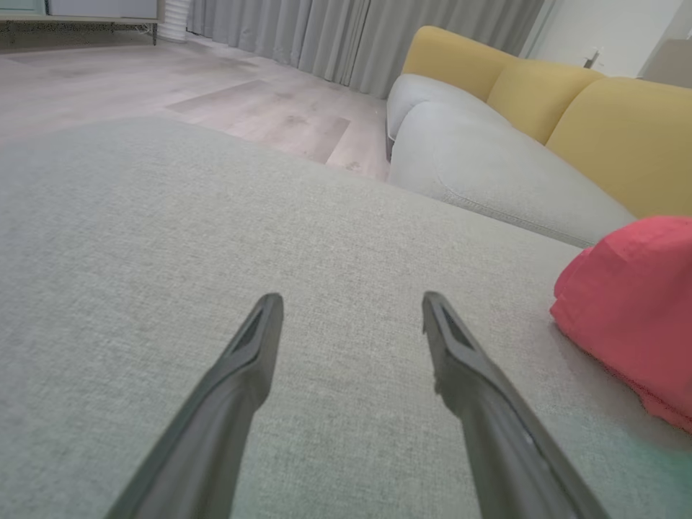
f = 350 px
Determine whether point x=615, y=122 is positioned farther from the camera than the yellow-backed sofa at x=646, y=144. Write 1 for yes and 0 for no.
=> 1
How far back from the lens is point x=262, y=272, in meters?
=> 0.212 meters.
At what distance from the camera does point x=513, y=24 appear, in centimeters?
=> 302.9 centimeters.
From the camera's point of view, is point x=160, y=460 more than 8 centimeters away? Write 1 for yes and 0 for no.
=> 0
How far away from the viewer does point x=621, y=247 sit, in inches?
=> 7.7 inches.
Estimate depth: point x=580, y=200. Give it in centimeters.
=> 70.6 centimeters.
